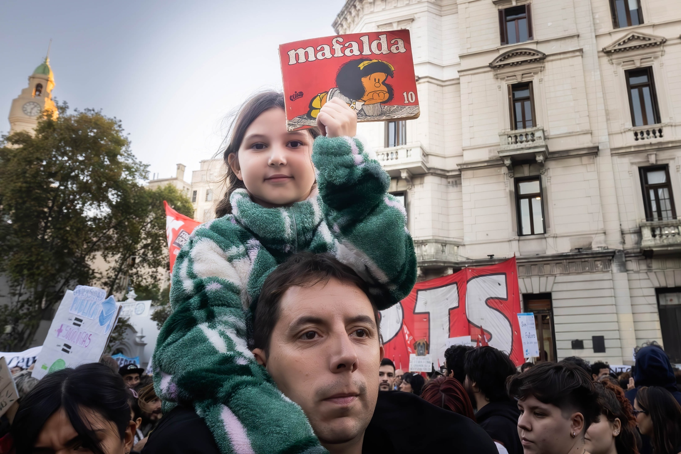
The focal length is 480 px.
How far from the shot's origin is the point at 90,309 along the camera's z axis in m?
5.60

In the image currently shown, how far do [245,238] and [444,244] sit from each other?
17163 mm

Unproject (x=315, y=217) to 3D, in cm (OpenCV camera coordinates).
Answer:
(-10, -4, 195)

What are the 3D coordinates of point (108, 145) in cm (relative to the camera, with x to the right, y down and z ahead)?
(-912, -318, 1881)

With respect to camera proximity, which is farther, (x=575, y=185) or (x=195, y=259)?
(x=575, y=185)

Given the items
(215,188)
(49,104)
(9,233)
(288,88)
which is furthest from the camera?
(49,104)

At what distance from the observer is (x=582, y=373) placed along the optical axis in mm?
3066

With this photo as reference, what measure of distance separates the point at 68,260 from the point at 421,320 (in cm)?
1408

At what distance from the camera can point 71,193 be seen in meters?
17.8

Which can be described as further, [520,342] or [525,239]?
[525,239]

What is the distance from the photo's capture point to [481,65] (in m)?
19.7

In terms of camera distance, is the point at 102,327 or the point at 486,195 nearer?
the point at 102,327

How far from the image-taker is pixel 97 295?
5.71 metres

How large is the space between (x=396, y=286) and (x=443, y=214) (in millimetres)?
17943

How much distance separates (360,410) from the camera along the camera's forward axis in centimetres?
138

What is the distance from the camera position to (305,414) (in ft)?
4.40

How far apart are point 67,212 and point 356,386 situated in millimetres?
19402

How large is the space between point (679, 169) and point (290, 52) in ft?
62.0

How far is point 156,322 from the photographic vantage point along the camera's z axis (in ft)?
80.2

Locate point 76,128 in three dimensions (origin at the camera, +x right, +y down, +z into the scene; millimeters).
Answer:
(-10093, -3770, 18312)

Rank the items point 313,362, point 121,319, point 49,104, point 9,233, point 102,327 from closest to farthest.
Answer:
point 313,362 < point 102,327 < point 9,233 < point 121,319 < point 49,104

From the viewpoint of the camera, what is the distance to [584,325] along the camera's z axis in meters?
16.4

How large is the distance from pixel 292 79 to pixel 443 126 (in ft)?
62.4
